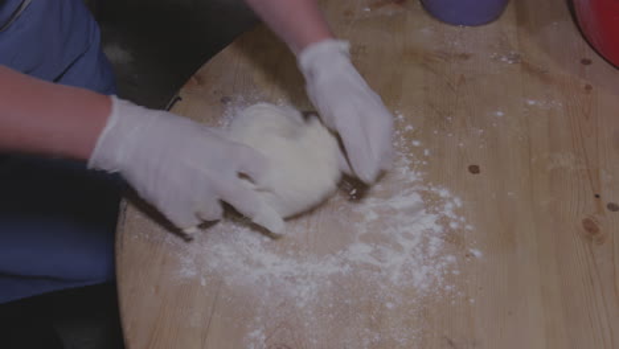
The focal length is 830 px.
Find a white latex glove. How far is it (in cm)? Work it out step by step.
Pixel: (181, 167)
Opposite edges: (103, 130), (283, 224)
Apparent size = sqrt((283 - 103)^2 + (224 - 130)^2) = 203 px
Actual size: about 19.9 cm
Distance from the camera = focal length * actual size / apparent size = 830 * 19.9 / 203 = 81.4 cm
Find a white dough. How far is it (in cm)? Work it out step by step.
Pixel: (290, 156)
Opposite edges: (254, 105), (322, 201)
Apparent size = sqrt((322 - 254)^2 + (201 - 105)^2) = 118 px
Actual size: about 12.1 cm
Distance from the camera = focal length * actual size / apparent size = 830 * 12.1 / 118 = 85.1 cm
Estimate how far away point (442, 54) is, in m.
1.021
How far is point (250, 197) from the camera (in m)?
0.822
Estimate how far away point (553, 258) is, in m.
0.843
